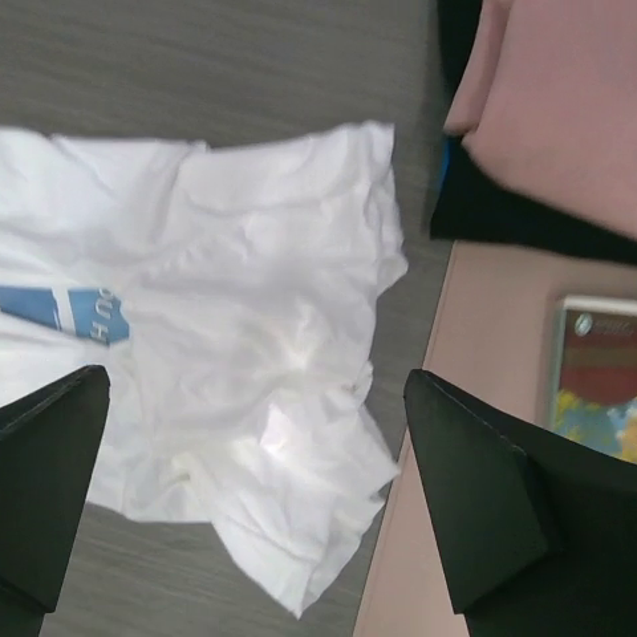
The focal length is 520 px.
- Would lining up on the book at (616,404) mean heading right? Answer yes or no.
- yes
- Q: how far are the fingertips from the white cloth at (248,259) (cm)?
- roughly 18.7 cm
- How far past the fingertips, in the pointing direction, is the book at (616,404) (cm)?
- The book at (616,404): 7.0 cm.
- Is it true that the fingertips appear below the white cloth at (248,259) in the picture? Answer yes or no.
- Yes.
